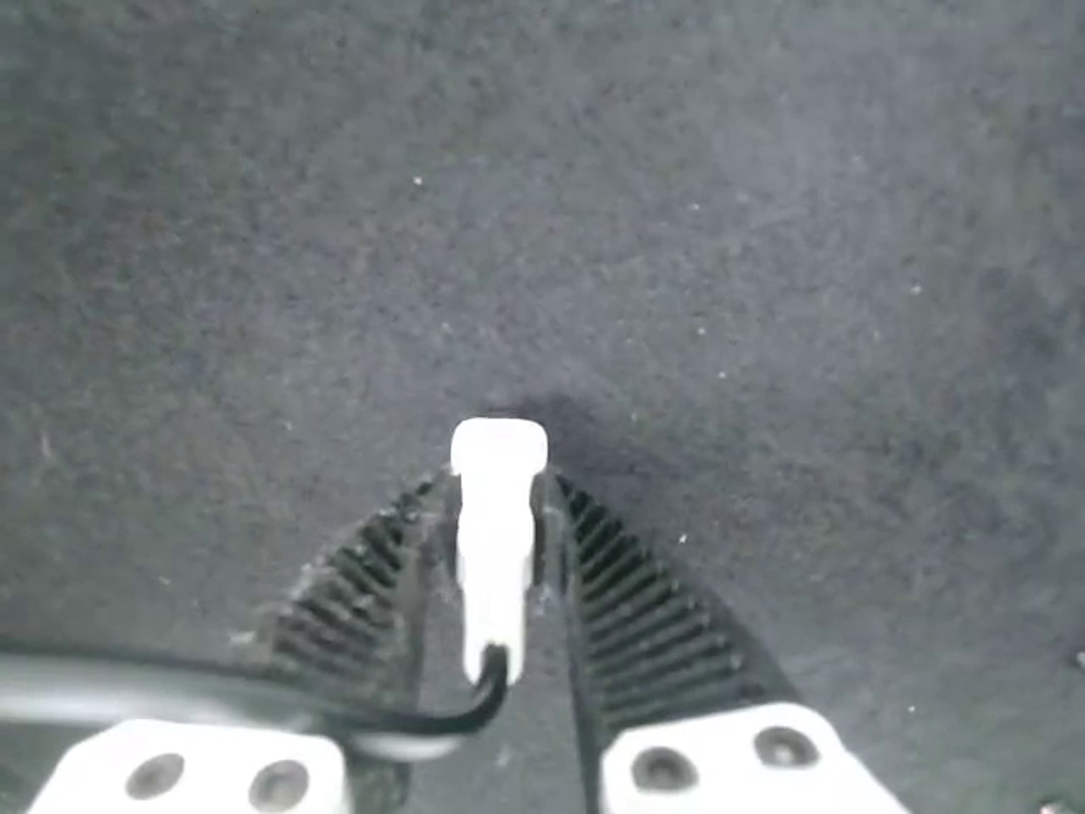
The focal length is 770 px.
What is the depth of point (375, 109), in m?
0.099
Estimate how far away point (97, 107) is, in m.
0.101
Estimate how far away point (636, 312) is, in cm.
11.1
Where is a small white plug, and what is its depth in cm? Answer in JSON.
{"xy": [499, 562], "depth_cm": 12.0}
